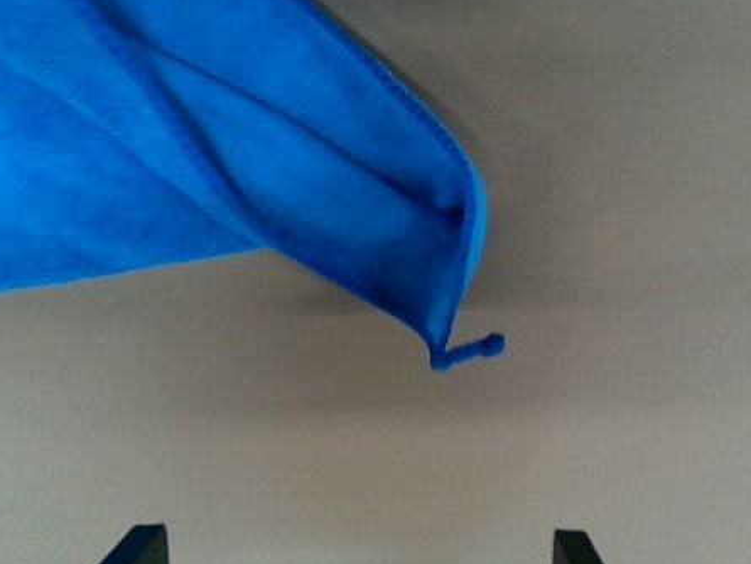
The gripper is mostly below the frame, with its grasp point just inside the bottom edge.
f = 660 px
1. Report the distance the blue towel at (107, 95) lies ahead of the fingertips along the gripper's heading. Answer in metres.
0.077
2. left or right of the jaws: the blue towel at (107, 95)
left
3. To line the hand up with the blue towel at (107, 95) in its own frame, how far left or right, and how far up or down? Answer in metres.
0.093 to the left, 0.124 up
